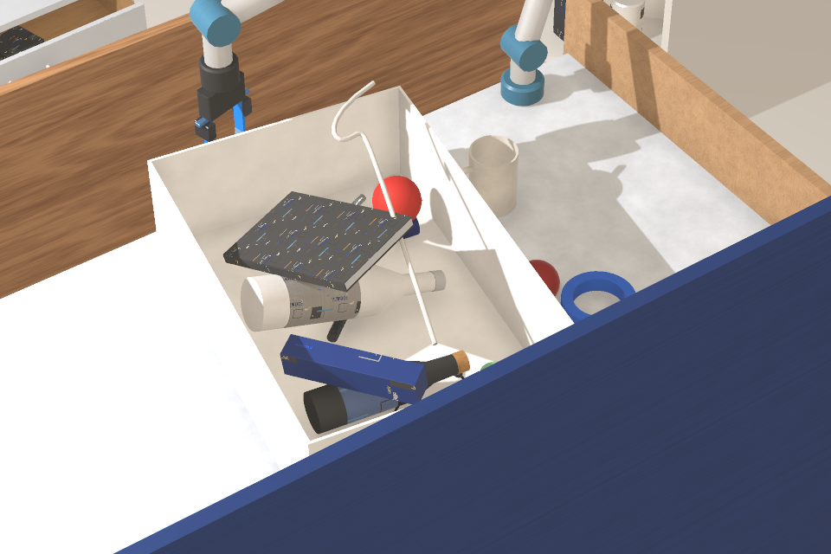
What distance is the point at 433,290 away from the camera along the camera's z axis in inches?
116.39

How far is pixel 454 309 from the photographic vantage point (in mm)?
2964

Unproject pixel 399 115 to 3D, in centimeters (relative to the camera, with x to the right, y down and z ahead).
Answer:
(-2.4, -24.4, 310.1)

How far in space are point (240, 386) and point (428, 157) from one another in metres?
0.47

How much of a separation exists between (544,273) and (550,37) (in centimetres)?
166.9

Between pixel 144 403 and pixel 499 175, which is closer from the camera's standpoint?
pixel 144 403

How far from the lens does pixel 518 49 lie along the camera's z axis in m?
3.23

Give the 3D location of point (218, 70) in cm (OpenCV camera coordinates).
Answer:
(-28.1, -29.5, 292.7)

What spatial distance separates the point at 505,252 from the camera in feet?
9.37

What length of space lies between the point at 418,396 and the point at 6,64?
1.56 m

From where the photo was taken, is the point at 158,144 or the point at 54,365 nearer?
the point at 54,365

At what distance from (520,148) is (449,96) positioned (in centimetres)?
30.2

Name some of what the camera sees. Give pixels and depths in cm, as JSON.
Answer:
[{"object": "book", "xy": [318, 241], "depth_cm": 284.7}, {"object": "mug", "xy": [494, 172], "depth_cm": 304.6}]

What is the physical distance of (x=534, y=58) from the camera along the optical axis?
324.1cm

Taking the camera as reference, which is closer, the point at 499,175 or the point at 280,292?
the point at 280,292

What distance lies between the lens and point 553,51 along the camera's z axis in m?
4.47

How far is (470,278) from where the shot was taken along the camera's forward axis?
301.0cm

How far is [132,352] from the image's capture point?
9.552 ft
